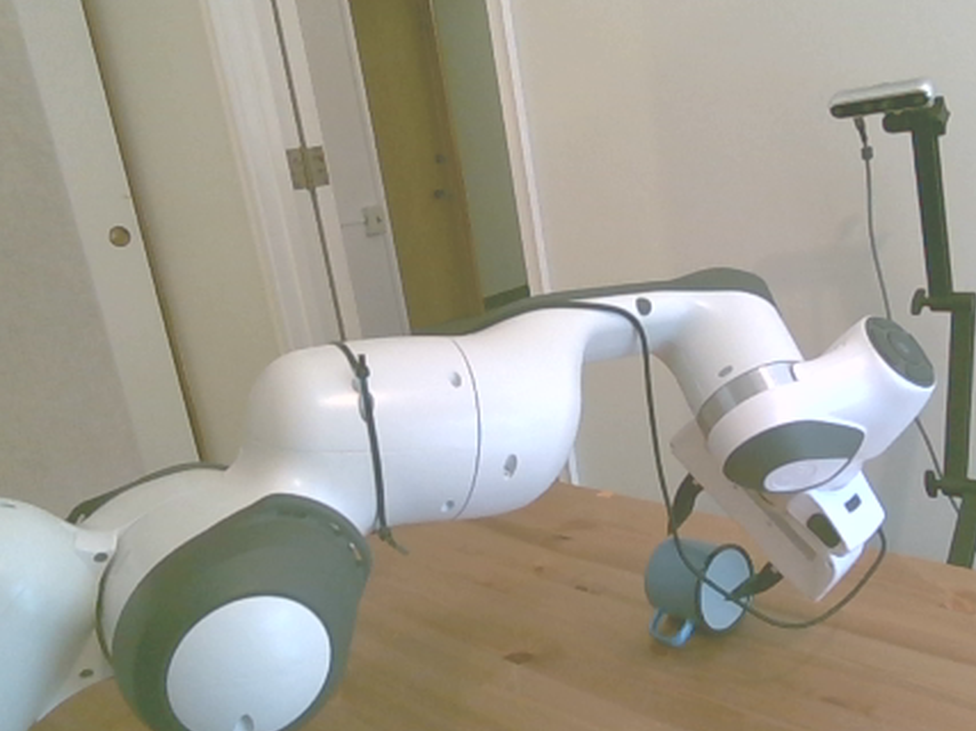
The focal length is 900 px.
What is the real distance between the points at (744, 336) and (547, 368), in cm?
19.4
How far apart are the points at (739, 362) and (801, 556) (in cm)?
23.1
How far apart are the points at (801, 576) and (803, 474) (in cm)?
18.7
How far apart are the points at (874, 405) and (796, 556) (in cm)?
20.2
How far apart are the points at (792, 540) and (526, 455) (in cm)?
37.5
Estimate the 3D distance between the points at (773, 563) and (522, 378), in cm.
41.7
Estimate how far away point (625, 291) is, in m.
0.638
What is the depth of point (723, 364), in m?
0.649
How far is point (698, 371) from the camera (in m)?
0.661
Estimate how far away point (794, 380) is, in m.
0.634
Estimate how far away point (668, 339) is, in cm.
67.8
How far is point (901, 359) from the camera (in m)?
0.641
